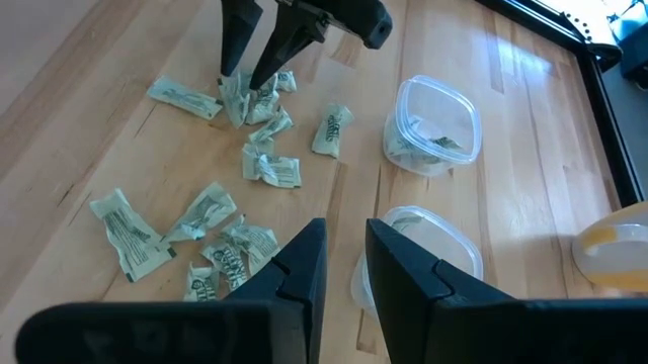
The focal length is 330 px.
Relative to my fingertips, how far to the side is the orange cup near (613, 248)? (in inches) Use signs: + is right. +10.5
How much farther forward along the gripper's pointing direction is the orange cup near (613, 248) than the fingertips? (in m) 0.175
